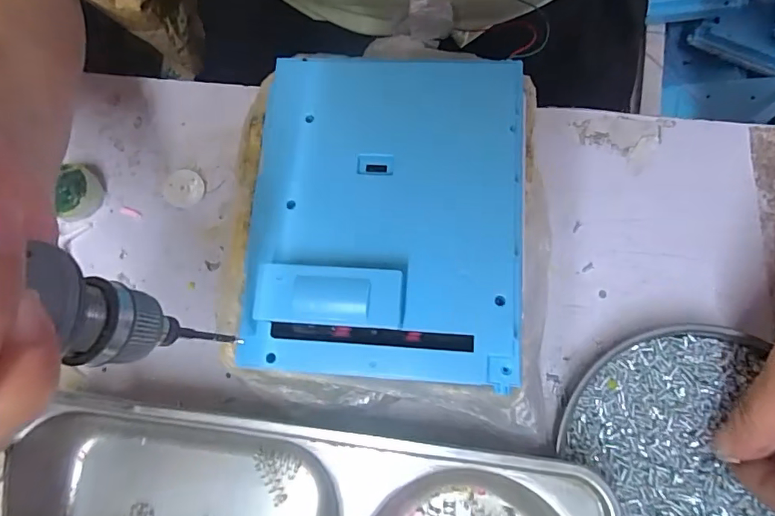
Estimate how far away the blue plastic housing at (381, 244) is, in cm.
22.8
